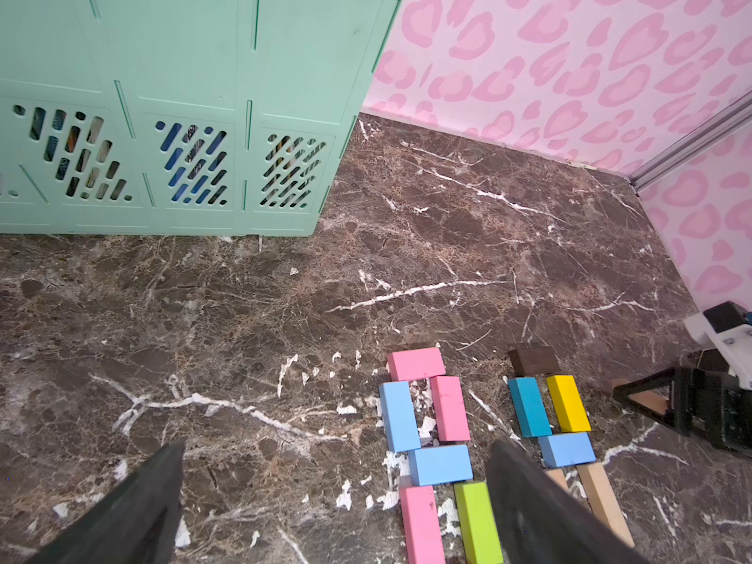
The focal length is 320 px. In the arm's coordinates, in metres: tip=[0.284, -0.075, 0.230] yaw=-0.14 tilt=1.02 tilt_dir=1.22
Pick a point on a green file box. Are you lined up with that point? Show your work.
Green file box: pixel (114, 96)
Spot straight below the gripper: (254, 467)
Offset right in the picture ≈ -0.131 m
Offset up in the picture ≈ 0.196 m
Picture right, in the arm's axes = (cos(yaw), sin(yaw)) = (cos(-0.14), sin(-0.14)) = (0.990, -0.140)
Picture up, in the arm's axes = (-sin(yaw), cos(yaw)) = (0.140, 0.990)
Move = offset right × picture right + offset up × picture up = -0.131 × (0.990, -0.140) + 0.196 × (0.140, 0.990) = (-0.102, 0.212) m
Goal = tip + move = (0.284, -0.075) + (-0.102, 0.212) = (0.182, 0.137) m
Distance to move = √((-0.102)² + 0.212²) = 0.235 m
Lined up (within 0.02 m)? 0.235 ≥ 0.02, so no
